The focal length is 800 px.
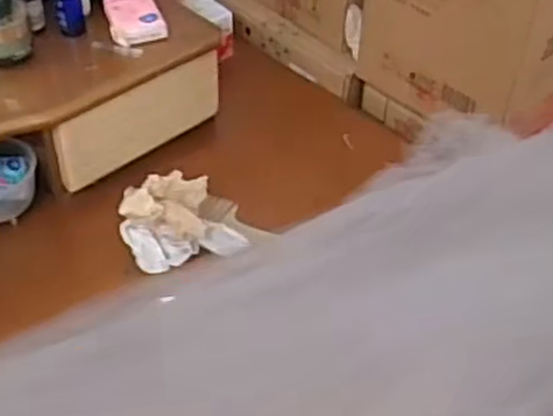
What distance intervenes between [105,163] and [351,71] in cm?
35.0

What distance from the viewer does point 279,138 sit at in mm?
1070

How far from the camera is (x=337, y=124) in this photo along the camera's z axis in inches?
41.91

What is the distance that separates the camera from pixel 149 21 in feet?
2.830

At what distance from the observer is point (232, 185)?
102.6cm

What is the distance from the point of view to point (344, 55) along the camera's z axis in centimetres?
104.8

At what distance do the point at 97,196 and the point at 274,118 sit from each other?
0.966ft

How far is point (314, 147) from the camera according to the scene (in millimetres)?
1052

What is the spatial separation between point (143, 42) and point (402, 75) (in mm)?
316

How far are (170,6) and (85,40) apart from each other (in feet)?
0.340

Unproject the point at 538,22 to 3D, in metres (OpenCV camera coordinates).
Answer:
(0.268, -0.190, 0.812)

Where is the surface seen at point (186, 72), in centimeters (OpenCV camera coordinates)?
(-10.3, -15.6, 91.8)

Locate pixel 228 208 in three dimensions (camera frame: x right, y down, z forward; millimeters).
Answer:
(-53, 0, 894)

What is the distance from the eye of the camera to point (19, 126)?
2.577ft

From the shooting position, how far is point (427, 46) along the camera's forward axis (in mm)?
919

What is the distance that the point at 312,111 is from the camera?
1.090m
